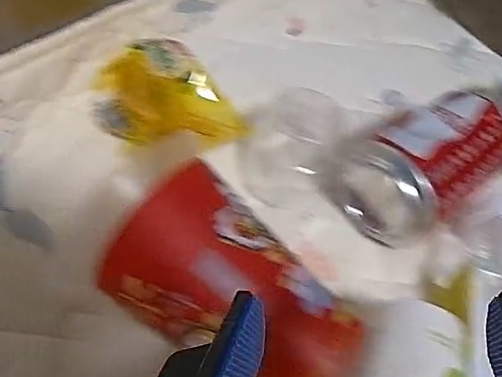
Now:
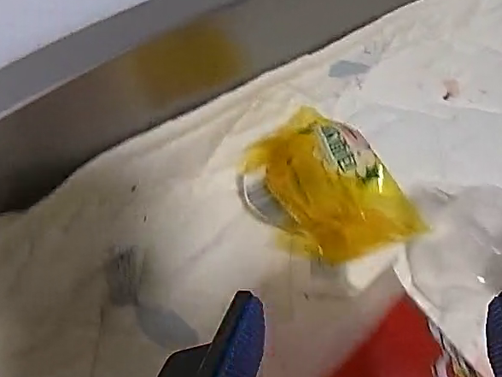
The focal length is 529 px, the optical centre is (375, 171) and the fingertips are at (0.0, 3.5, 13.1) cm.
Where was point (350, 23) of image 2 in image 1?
out of view
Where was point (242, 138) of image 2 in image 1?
[95, 62]
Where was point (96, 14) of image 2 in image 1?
out of view
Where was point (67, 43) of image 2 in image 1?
out of view
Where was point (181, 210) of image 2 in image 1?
[41, 123]
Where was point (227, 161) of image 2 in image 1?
[82, 83]
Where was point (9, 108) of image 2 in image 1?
out of view
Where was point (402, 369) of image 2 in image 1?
[188, 221]
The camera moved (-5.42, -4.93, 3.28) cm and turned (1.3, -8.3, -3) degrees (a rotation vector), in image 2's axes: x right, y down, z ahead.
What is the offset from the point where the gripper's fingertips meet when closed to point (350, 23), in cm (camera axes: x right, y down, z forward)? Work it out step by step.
Match in image 1: out of view, so can't triangulate
Depth by eye ≈ 31.9 cm
Right of the camera ≈ -1.5 cm
Down from the camera ≈ -9.1 cm
Offset = (right, down, depth) - fingertips = (-1.5, -9.1, 31.9) - (0.0, 3.5, 13.1) = (-1.5, -12.6, 18.8) cm
Between the fingers? no
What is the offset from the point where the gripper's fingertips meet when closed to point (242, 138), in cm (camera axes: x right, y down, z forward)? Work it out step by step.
Match in image 1: (95, 62)
Lens distortion: too large to triangulate
Depth by eye ≈ 28.3 cm
Right of the camera ≈ -7.3 cm
Down from the camera ≈ -1.8 cm
Offset = (right, down, depth) - fingertips = (-7.3, -1.8, 28.3) - (0.0, 3.5, 13.1) = (-7.3, -5.3, 15.2) cm
Between the fingers? no
